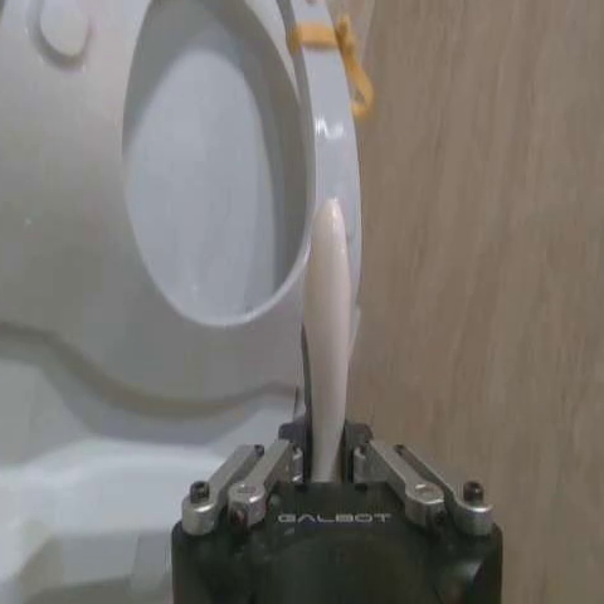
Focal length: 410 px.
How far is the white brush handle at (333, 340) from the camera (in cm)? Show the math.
True size ≈ 1.8 cm
Edge pixels: (307, 340), (349, 340)
Size in pixels = 349 - 307 = 42 px
Depth = focal length * true size / size in pixels = 410 * 1.8 / 42 = 17.6 cm
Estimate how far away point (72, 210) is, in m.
0.296
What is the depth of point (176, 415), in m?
0.401
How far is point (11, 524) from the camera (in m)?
0.292
